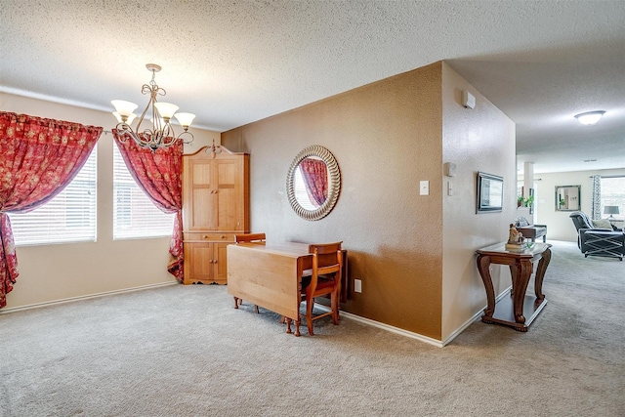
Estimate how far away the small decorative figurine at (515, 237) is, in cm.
319.5
